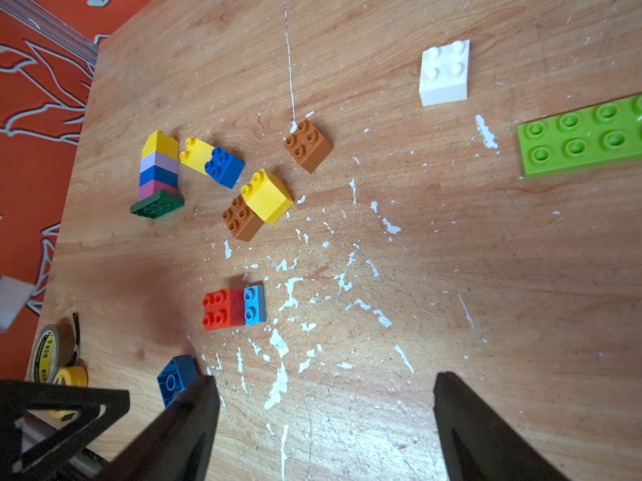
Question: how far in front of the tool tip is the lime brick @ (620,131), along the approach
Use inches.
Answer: I'd say 4 inches.

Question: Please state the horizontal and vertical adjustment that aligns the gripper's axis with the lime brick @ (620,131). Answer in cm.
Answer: Move 16 centimeters right and 7 centimeters up.

